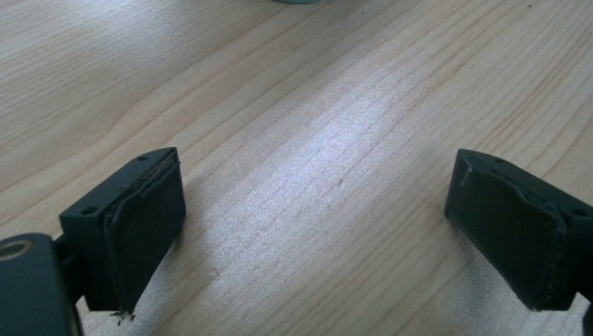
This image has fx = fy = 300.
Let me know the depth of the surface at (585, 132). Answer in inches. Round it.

4 in

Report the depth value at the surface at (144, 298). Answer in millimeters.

88 mm

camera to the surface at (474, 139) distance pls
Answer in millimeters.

111 mm

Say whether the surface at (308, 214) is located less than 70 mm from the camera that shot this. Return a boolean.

false

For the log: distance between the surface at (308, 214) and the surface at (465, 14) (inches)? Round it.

5 in

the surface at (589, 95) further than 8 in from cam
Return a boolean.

false

